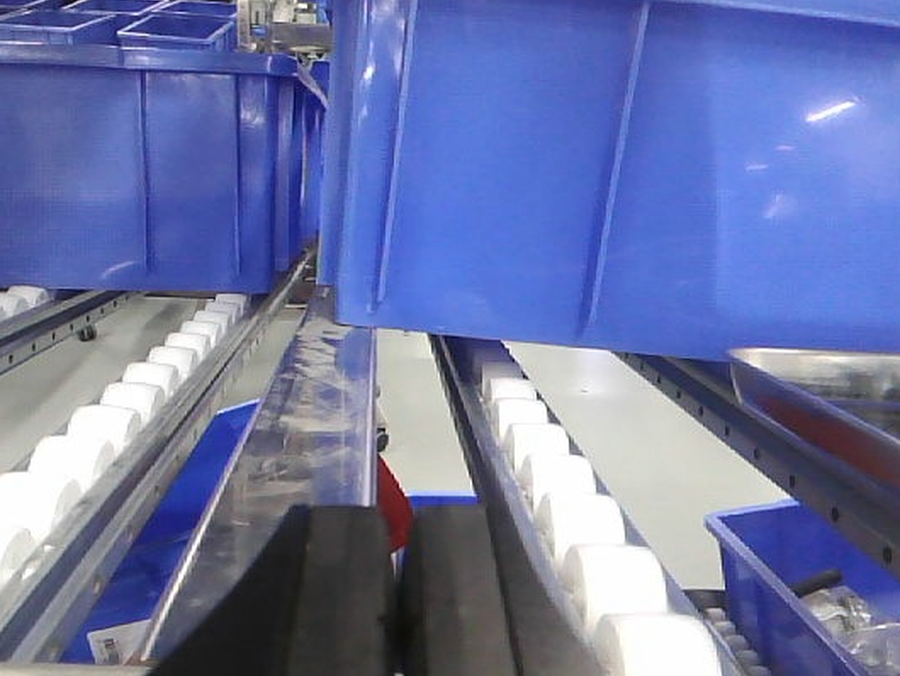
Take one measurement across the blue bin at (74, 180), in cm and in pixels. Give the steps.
Actual size ≈ 16.8 cm
Opposite edges: (72, 288), (78, 47)
Size in pixels = √((78 - 72)² + (288 - 47)²) = 241 px
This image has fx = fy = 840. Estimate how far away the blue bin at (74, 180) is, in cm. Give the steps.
Distance = focal length × actual size / size in pixels = 840 × 16.8 / 241 = 58.6 cm
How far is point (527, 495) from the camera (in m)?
0.30
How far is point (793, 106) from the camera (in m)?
0.38
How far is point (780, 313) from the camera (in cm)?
40.6
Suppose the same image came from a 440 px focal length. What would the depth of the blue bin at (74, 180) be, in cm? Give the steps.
Distance = focal length × actual size / size in pixels = 440 × 16.8 / 241 = 30.7 cm
